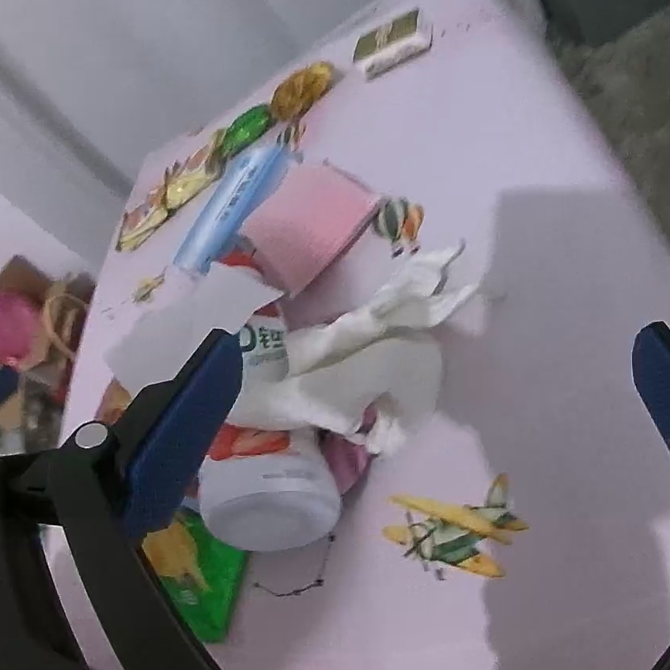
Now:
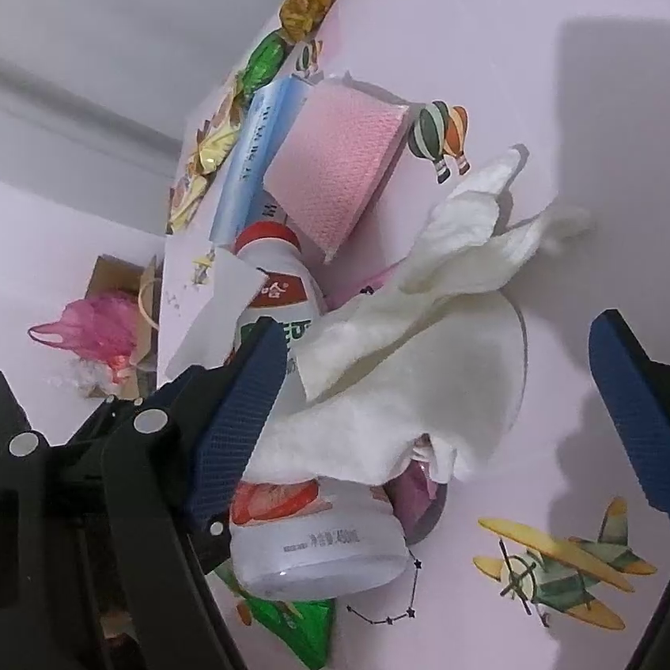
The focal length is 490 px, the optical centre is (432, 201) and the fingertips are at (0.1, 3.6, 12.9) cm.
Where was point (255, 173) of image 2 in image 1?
[234, 218]
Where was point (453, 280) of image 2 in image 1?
[400, 316]
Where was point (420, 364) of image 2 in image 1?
[368, 367]
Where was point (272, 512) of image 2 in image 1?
[254, 450]
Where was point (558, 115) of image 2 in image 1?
[492, 223]
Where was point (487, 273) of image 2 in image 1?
[424, 316]
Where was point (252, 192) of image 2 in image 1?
[228, 232]
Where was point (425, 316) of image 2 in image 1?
[378, 335]
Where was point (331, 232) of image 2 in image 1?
[299, 276]
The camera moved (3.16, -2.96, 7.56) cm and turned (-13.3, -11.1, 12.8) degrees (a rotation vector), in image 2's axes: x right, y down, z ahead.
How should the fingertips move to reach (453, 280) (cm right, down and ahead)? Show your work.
In image 1: (400, 316)
Lens distortion: small
With the camera's turn undone = (400, 316) rotated by (13.3, 11.1, -12.8) degrees = (508, 195)
Parallax in y = 195 - 280 = -85 px
Pixels from centre = 195 - 201 = -6 px
Depth = (focal length * move down - pixels from centre * move ahead) / parallax = (490 * (-2.96) - (-6) * 7.56) / (-85) = (-1450.4 - (-45.36)) / (-85) = -1405.04 / (-85) = 16.5 cm
Right of the camera = (x - centre x) * depth / focal length = (453 - 432) * 16.5 / 490 = 0.7 cm
Down from the camera = (y - centre y) * depth / focal length = (280 - 201) * 16.5 / 490 = 2.7 cm
From the fingertips = (right, down, depth) - fingertips = (0.7, 2.7, 16.5) - (0.1, 3.6, 12.9) = (0.6, -0.9, 3.6) cm
Between the fingers? no
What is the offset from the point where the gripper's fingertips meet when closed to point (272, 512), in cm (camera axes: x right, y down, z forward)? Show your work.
In image 1: (254, 450)
Lens distortion: too large to triangulate
Depth by eye ~ 12.6 cm
Right of the camera ~ -5.1 cm
Down from the camera ~ 9.9 cm
From the fingertips = (right, down, depth) - fingertips = (-5.1, 9.9, 12.6) - (0.1, 3.6, 12.9) = (-5.2, 6.3, -0.3) cm
Between the fingers? no
